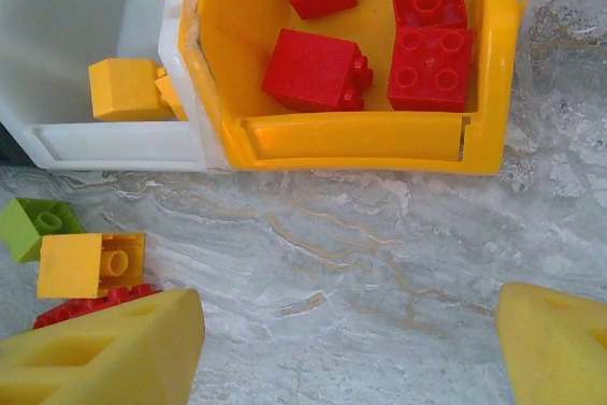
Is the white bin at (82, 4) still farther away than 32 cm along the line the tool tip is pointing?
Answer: no
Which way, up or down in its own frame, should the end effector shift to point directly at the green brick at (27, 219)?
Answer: It's down.
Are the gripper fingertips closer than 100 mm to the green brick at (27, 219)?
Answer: no
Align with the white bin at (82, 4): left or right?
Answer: Left for the white bin at (82, 4).
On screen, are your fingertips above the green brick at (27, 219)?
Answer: No.
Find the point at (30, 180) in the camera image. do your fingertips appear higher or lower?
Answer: In the camera image, the fingertips appear lower than the point at (30, 180).
